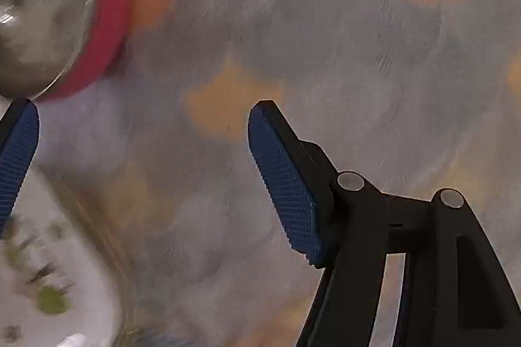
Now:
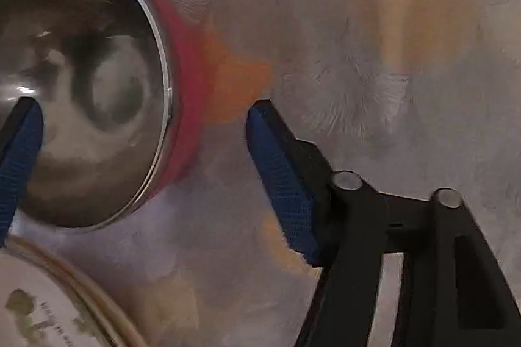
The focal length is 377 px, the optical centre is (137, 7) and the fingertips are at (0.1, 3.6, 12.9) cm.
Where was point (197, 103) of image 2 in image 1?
[125, 13]
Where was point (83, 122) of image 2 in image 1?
[47, 35]
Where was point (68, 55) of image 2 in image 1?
out of view
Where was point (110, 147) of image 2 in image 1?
[65, 49]
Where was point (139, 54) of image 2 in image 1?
out of view
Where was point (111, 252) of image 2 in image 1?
[79, 156]
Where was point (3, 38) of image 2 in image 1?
out of view
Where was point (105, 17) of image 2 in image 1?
out of view
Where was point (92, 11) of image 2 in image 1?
out of view
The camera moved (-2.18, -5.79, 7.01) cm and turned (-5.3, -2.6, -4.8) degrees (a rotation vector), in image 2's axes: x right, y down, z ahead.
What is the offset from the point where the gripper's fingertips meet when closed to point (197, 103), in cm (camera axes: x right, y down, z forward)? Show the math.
Same point in image 1: (125, 13)
Lens distortion: small
With the camera's turn undone = (125, 13) rotated by (5.3, 2.6, 4.8) degrees = (143, -22)
Shift in y = -22 − 103 = -125 px
Pixels from centre = -22 − 7 = -29 px
Depth = (focal length × move down − pixels from centre × move ahead) ÷ shift = (377 × (-5.79) − (-29) × 7.01) ÷ (-125) = (-2182.83 − (-203.29)) ÷ (-125) = -1979.54 ÷ (-125) = 15.8 cm
Right of the camera = (x − centre x) × depth ÷ focal length = (197 − 137) × 15.8 ÷ 377 = 2.5 cm
Down from the camera = (y − centre y) × depth ÷ focal length = (103 − 7) × 15.8 ÷ 377 = 4.0 cm
Offset = (right, down, depth) − fingertips = (2.5, 4.0, 15.8) − (0.1, 3.6, 12.9) = (2.4, 0.4, 2.9) cm
If I closed now, would that point be between the fingertips? no
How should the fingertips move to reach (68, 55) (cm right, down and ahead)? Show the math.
Same point in image 1: out of view, so can't triangulate
Depth by eye ≈ 18.4 cm
Right of the camera = (x − centre x) × depth ÷ focal length = (68 − 137) × 18.4 ÷ 377 = -3.4 cm
Down from the camera = (y − centre y) × depth ÷ focal length = (55 − 7) × 18.4 ÷ 377 = 2.3 cm
Offset = (right, down, depth) − fingertips = (-3.4, 2.3, 18.4) − (0.1, 3.6, 12.9) = (-3.5, -1.3, 5.5) cm
If I closed now, would that point be between the fingertips? no
